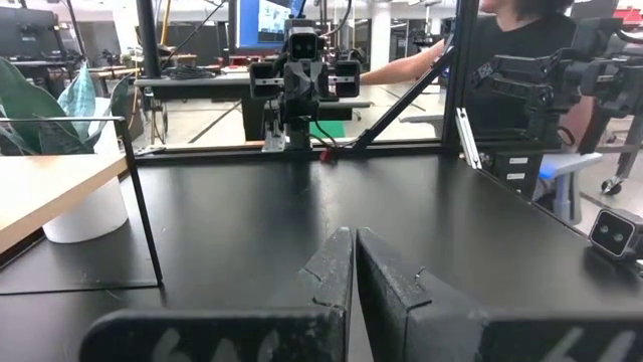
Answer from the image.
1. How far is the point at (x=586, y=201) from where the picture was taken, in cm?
From the lens, the point at (x=586, y=201) is about 239.5 centimetres away.
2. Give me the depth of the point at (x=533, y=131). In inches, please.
The camera is separated from the point at (x=533, y=131) by 31.5 inches.
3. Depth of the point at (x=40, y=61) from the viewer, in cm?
Along the camera's viewing axis, the point at (x=40, y=61) is 388.6 centimetres out.
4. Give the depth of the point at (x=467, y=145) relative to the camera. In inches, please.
Along the camera's viewing axis, the point at (x=467, y=145) is 28.1 inches out.
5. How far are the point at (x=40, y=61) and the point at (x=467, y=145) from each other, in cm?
The segment joining the point at (x=40, y=61) and the point at (x=467, y=145) has a length of 509.4 centimetres.
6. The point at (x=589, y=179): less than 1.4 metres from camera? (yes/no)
no
